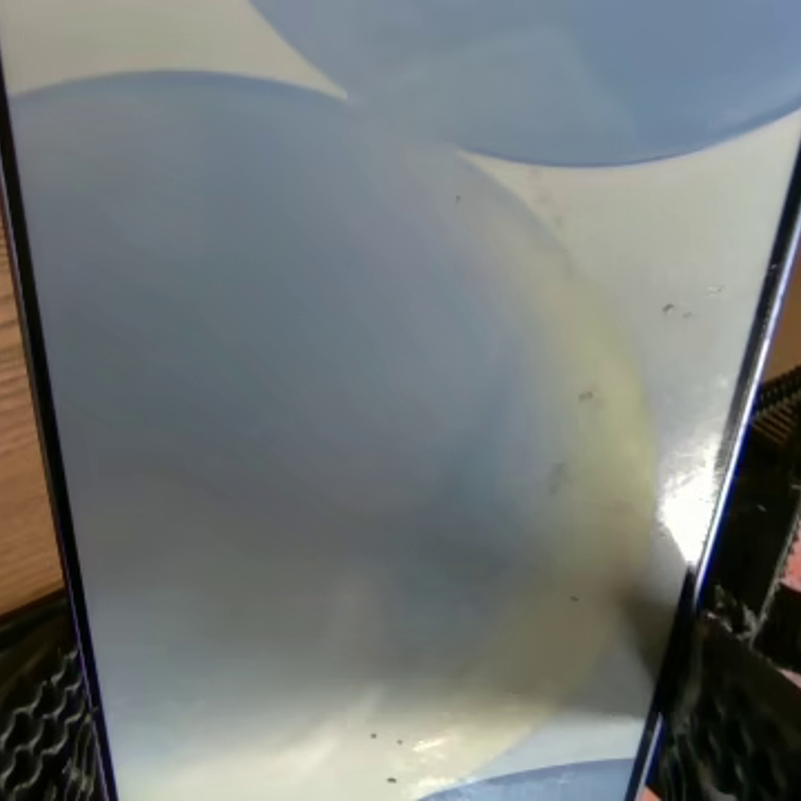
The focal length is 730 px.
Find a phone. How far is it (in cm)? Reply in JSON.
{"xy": [403, 225], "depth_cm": 7.2}
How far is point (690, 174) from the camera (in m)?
0.070
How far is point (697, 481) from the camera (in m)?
0.084
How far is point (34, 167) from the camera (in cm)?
6.9
